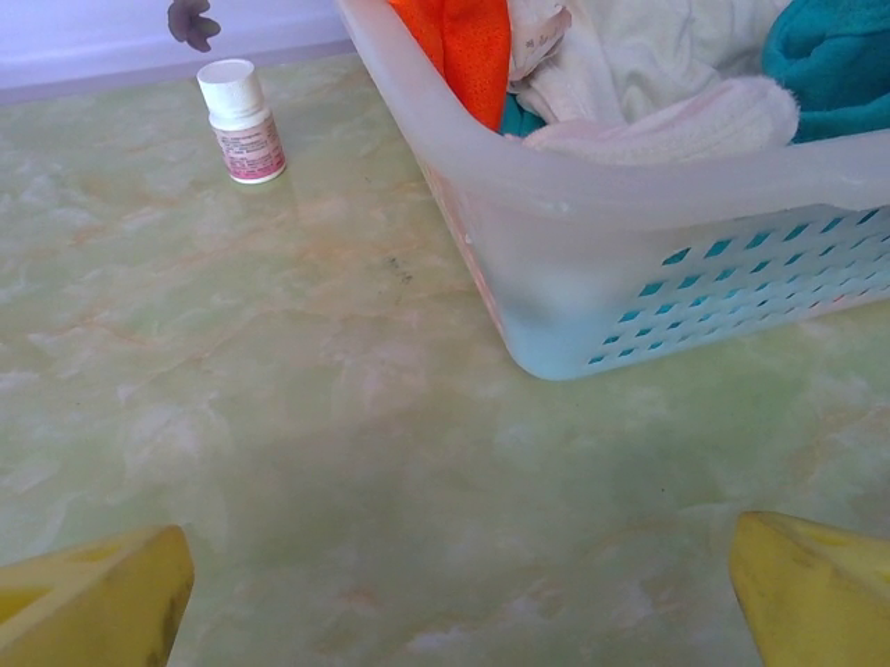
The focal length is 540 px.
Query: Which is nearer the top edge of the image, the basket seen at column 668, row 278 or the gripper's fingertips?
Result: The basket seen at column 668, row 278 is nearer the top of the image than the gripper's fingertips.
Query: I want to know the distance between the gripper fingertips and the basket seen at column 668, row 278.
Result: Right now, the basket seen at column 668, row 278 is 80 millimeters from the gripper tips.
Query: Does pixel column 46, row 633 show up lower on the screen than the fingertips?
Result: Yes.
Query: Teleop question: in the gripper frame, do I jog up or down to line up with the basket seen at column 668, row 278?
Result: In the gripper's frame, the vertical direction toward the basket seen at column 668, row 278 is up.
